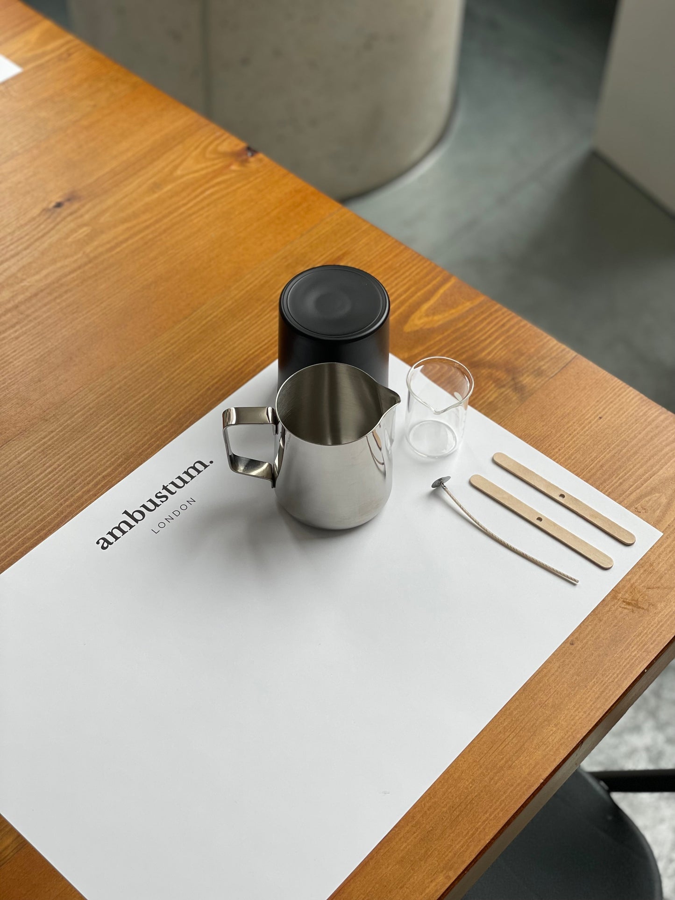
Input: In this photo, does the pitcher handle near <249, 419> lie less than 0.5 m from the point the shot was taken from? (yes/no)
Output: No.
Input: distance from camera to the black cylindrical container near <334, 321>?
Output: 0.949 m.
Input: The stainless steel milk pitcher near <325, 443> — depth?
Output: 0.983 m.
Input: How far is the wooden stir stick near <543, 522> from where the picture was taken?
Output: 0.982 m.
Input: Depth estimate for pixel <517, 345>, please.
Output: 1.083 m.
